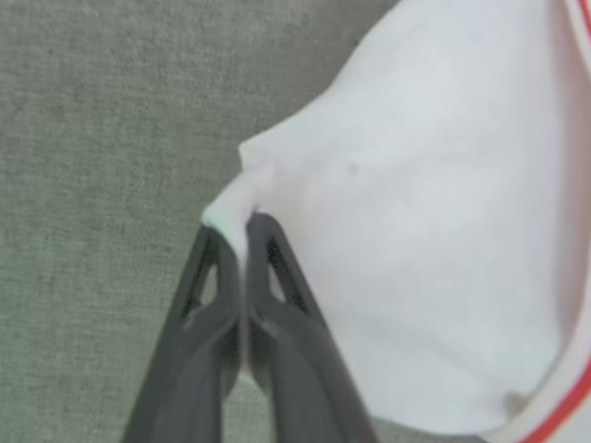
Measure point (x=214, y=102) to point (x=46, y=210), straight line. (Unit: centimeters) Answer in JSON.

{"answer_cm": 4.9}

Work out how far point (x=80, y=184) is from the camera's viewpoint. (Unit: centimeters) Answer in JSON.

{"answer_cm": 13.0}

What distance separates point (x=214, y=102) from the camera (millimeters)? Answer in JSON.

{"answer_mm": 132}

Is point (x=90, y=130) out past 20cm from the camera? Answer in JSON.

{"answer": false}

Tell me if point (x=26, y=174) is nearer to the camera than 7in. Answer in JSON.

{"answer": true}

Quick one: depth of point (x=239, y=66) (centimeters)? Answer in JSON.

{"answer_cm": 13.2}

